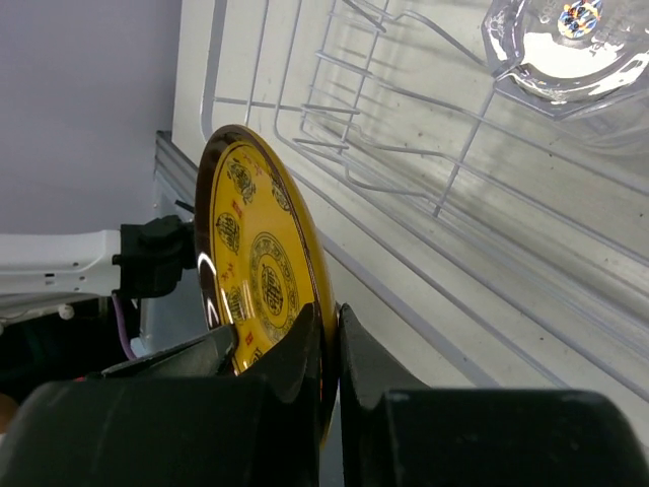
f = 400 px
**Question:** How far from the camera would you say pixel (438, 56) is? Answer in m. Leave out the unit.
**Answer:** 0.288

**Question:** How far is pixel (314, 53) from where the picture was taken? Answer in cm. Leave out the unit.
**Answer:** 37.9

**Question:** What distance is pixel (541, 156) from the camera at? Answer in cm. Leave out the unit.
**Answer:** 24.6

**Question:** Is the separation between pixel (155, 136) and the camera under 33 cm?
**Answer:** no

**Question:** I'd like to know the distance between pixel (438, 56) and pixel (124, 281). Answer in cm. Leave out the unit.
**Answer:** 39.0

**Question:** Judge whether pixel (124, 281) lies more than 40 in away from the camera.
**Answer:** no

